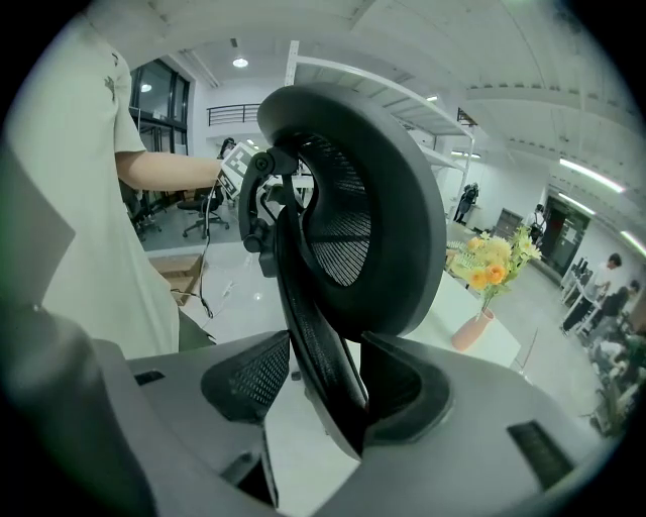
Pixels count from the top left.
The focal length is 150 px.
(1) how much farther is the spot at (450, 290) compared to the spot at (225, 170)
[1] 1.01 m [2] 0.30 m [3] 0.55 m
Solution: 2
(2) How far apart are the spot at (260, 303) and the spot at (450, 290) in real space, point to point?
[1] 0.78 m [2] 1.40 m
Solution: 2
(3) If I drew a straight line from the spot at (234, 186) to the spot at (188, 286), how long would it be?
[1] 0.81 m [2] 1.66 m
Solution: 2
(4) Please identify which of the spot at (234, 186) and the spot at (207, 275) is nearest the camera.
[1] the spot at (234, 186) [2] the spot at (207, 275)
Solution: 1
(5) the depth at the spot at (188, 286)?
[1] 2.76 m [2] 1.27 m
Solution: 2
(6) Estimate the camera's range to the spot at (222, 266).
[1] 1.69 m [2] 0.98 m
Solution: 1
